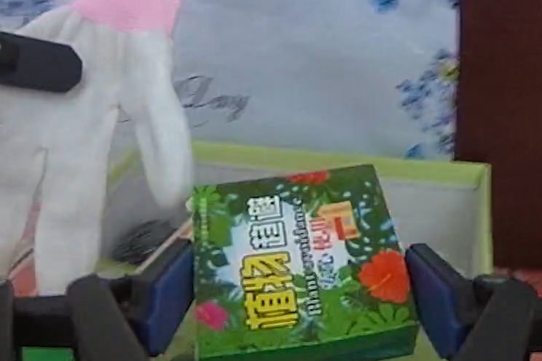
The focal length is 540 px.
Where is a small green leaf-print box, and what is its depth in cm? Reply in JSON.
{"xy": [303, 284], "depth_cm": 12.7}
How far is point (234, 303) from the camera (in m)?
0.124
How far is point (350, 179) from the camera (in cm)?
14.8
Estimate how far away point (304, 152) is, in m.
0.406
